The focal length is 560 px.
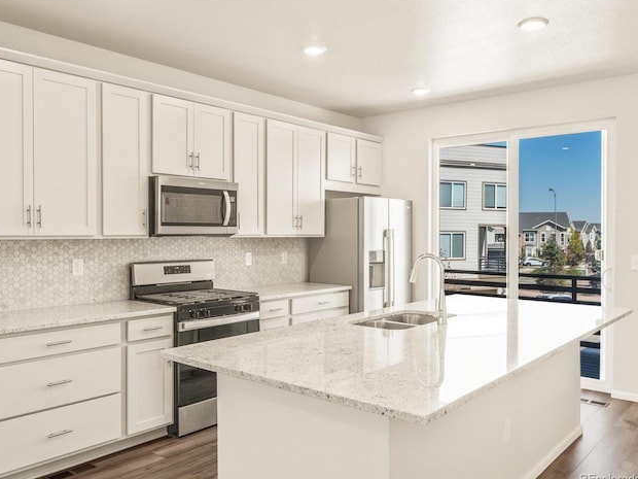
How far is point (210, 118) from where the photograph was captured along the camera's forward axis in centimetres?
406

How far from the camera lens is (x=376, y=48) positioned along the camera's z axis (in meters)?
3.76

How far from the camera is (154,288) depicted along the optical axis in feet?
13.1

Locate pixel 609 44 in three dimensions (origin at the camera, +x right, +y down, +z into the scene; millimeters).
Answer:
(1913, -1280, 3666)

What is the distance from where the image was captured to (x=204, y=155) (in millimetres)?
4025

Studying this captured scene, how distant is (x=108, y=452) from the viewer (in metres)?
3.34

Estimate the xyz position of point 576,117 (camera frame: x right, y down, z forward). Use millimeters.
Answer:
(2154, -1015, 4653)

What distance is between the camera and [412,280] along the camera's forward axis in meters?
2.80

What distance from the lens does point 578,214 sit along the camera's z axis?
4.75 metres

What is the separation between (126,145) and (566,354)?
9.93 ft

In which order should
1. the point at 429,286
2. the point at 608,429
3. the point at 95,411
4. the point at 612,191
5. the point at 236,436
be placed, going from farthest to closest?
the point at 429,286
the point at 612,191
the point at 608,429
the point at 95,411
the point at 236,436

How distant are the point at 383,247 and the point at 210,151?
6.29 ft

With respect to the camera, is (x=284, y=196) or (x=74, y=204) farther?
(x=284, y=196)

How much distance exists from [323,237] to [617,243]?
2.48 m

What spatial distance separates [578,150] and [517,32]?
1.72m

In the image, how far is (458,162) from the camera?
549cm

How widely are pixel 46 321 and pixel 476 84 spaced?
3703mm

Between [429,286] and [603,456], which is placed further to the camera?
[429,286]

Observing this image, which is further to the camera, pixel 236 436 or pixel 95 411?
pixel 95 411

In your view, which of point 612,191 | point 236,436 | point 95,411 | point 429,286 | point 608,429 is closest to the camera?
point 236,436

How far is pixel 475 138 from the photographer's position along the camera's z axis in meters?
5.33

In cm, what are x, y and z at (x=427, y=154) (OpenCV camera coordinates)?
(108, -85, 556)

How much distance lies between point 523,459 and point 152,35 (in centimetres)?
326
